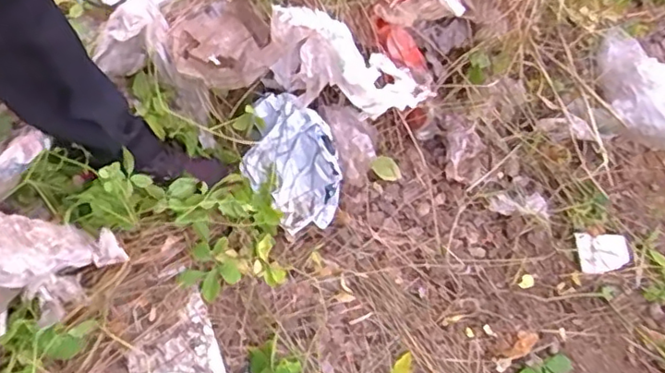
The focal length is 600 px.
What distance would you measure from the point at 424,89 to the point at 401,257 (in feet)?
0.86

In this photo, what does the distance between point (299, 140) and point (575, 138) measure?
1.449 feet

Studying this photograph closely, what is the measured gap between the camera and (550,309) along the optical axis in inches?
37.70

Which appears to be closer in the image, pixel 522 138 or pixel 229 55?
pixel 229 55

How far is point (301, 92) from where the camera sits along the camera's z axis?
89.7 cm

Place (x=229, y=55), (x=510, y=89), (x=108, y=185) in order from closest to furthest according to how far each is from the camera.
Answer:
(x=108, y=185) < (x=229, y=55) < (x=510, y=89)

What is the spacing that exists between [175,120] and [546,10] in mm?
622

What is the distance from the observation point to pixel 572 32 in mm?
1047

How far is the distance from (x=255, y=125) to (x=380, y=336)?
37.5 cm

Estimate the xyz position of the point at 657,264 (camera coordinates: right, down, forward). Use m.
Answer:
(0.531, 0.128, 0.976)

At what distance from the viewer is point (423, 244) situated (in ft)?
3.12

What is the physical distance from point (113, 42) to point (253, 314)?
462mm

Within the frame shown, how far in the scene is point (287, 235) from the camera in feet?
3.05

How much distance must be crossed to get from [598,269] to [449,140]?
32.3cm

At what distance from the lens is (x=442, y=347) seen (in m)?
0.90

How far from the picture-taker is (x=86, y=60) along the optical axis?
0.82 metres

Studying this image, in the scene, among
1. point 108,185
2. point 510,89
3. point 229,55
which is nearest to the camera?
point 108,185

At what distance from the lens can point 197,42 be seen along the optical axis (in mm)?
880

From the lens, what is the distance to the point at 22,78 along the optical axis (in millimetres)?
666

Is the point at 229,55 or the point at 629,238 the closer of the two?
the point at 229,55

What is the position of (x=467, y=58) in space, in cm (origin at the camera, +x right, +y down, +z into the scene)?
(21.1, -20.0, 93.2)

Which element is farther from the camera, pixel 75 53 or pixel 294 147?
pixel 294 147

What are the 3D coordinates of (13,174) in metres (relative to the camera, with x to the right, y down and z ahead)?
(-0.415, -0.015, 0.777)
